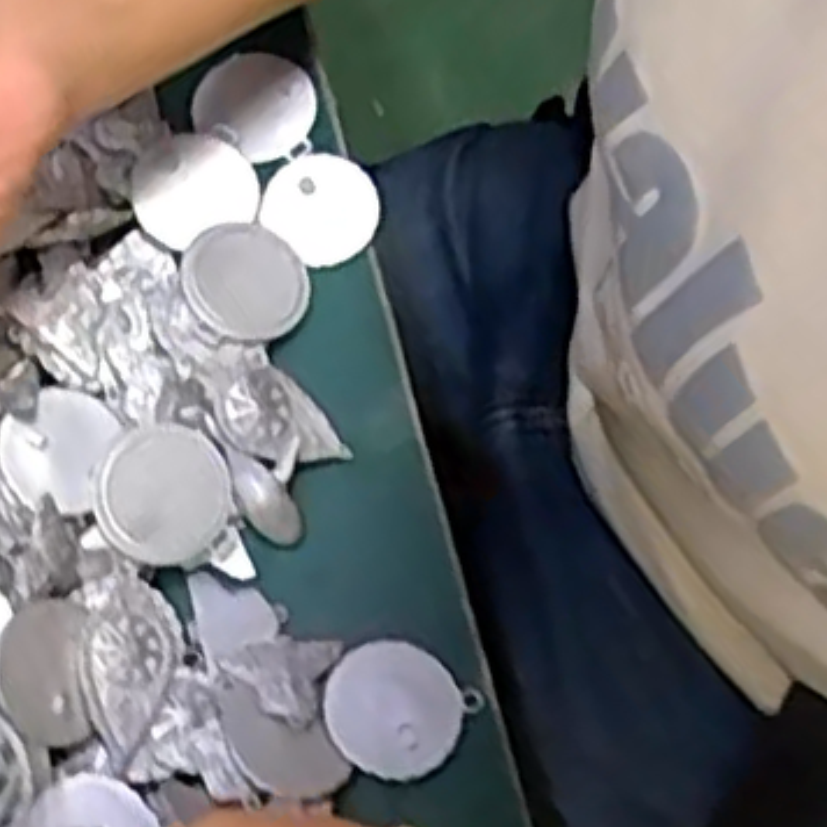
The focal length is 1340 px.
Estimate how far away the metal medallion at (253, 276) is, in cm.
41.6
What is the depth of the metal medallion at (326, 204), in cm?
43.2
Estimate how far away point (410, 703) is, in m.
0.370
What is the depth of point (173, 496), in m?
0.385
